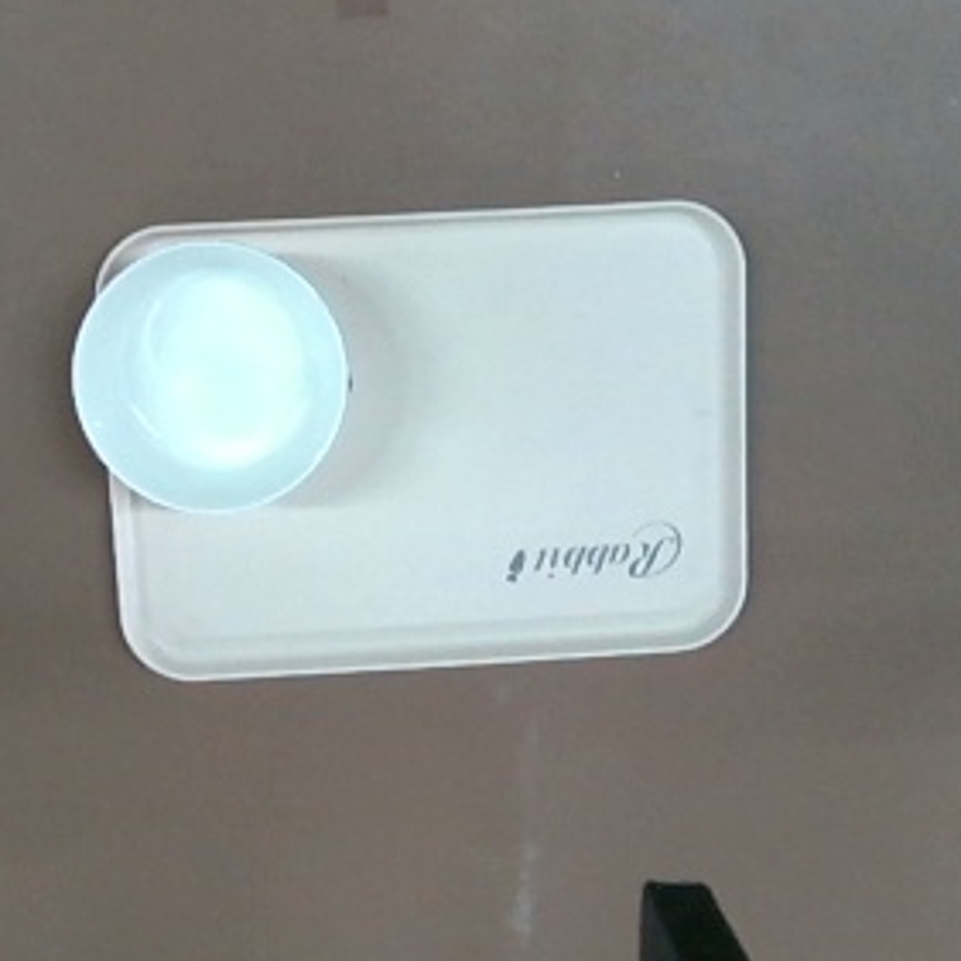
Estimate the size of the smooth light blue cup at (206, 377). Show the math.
Real span ≈ 12.0 cm
Endpoints: (73, 377), (347, 377)
Apparent span = 347 − 73 = 274 px
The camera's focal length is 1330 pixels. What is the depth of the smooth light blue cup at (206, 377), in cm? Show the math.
Distance = focal length × real span / apparent span = 1330 × 12.0 / 274 = 58.2 cm
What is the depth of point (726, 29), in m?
0.617
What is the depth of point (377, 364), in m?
0.633
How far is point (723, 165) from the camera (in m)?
0.626
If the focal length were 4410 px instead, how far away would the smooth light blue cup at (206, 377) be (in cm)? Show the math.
Distance = focal length × real span / apparent span = 4410 × 12.0 / 274 = 193.1 cm
